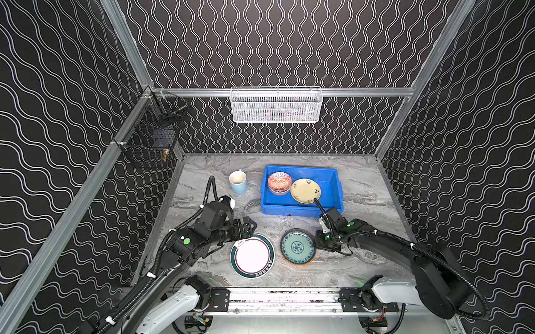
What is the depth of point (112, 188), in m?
0.735
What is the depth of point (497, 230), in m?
0.588
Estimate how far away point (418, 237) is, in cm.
94.2
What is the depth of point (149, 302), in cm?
43.3
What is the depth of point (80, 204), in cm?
56.3
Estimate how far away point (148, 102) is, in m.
0.889
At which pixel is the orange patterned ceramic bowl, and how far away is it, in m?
(278, 181), 1.046 m
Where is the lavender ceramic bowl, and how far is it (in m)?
(276, 193), 0.978 m
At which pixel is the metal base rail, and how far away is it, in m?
(234, 301), 0.768 m
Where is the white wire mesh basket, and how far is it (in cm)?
(282, 100), 60.4 cm
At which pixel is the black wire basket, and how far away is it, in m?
(150, 143), 0.956 m
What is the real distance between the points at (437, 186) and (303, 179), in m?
0.544
